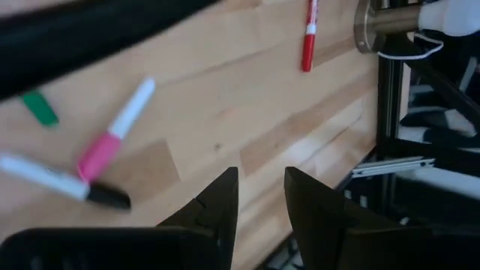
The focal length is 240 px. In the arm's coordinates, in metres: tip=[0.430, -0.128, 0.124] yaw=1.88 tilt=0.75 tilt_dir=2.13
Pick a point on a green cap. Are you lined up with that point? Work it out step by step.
Green cap: at (40, 109)
Spot straight below the gripper: (150, 140)
Gap right in the picture ~ -0.070 m
Gap up in the picture ~ 0.030 m
Picture right, in the arm's axes = (cos(yaw), sin(yaw)) = (cos(1.88), sin(1.88)) = (-0.304, 0.953)
Picture up, in the arm's axes = (-sin(yaw), cos(yaw)) = (-0.953, -0.304)
Move = gap right * picture right + gap up * picture up = -0.070 * (-0.304, 0.953) + 0.030 * (-0.953, -0.304) = (-0.007, -0.076) m
Goal = tip + move = (0.430, -0.128) + (-0.007, -0.076) = (0.423, -0.204) m
Distance to move = sqrt((-0.007)**2 + (-0.076)**2) = 0.076 m
Lined up (within 0.02 m)? 0.076 >= 0.02, so no
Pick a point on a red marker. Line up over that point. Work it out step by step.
Red marker: at (307, 37)
Spot straight below the gripper: (150, 140)
Gap right in the picture ~ 0.199 m
Gap up in the picture ~ 0.105 m
Picture right, in the arm's axes = (cos(yaw), sin(yaw)) = (cos(1.88), sin(1.88)) = (-0.304, 0.953)
Picture up, in the arm's axes = (-sin(yaw), cos(yaw)) = (-0.953, -0.304)
Move = gap right * picture right + gap up * picture up = 0.199 * (-0.304, 0.953) + 0.105 * (-0.953, -0.304) = (-0.161, 0.158) m
Goal = tip + move = (0.430, -0.128) + (-0.161, 0.158) = (0.269, 0.030) m
Distance to move = sqrt((-0.161)**2 + 0.158**2) = 0.226 m
Lined up before moving (within 0.02 m)? 0.226 >= 0.02, so no
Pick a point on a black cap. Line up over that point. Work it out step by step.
Black cap: at (109, 197)
Spot straight below the gripper: (150, 140)
Gap right in the picture ~ -0.037 m
Gap up in the picture ~ -0.039 m
Picture right, in the arm's axes = (cos(yaw), sin(yaw)) = (cos(1.88), sin(1.88)) = (-0.304, 0.953)
Picture up, in the arm's axes = (-sin(yaw), cos(yaw)) = (-0.953, -0.304)
Move = gap right * picture right + gap up * picture up = -0.037 * (-0.304, 0.953) + (-0.039) * (-0.953, -0.304) = (0.048, -0.023) m
Goal = tip + move = (0.430, -0.128) + (0.048, -0.023) = (0.478, -0.151) m
Distance to move = sqrt(0.048**2 + (-0.023)**2) = 0.053 m
Lined up before moving (within 0.02 m)? 0.053 >= 0.02, so no
